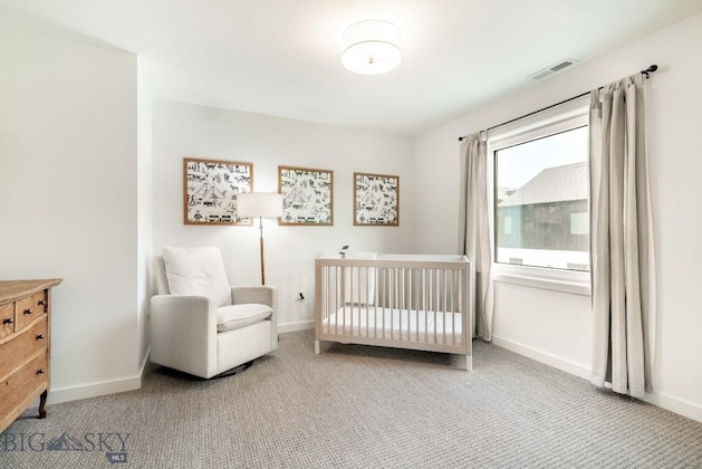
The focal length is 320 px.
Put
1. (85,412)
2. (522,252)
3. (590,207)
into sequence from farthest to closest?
1. (522,252)
2. (590,207)
3. (85,412)

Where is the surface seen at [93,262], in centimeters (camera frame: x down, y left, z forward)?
(19, 172, 213)

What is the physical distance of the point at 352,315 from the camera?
2.80 meters

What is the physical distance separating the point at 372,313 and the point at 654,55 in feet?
8.93

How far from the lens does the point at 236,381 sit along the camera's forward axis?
2364mm

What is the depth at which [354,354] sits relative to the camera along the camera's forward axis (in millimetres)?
2882

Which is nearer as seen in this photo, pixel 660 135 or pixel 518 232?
pixel 660 135

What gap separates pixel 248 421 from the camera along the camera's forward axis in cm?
185

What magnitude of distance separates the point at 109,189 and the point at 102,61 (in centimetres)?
86

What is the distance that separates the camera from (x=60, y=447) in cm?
164

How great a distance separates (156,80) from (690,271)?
157 inches

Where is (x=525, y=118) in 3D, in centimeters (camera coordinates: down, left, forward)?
(-103, -156, 284)

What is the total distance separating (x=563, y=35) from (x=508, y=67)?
1.43 ft

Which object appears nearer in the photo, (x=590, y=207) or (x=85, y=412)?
(x=85, y=412)

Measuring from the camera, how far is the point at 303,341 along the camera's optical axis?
3264mm

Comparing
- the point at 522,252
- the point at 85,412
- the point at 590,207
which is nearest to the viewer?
the point at 85,412

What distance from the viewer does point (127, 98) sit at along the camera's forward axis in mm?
2215

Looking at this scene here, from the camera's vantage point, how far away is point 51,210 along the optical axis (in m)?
2.04

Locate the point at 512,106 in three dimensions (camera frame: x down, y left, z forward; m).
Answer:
(-1.20, -1.52, 2.97)

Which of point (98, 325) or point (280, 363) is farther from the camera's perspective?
point (280, 363)

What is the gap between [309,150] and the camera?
12.1 feet

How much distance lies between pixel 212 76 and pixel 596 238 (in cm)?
313

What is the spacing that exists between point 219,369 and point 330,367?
2.78 ft
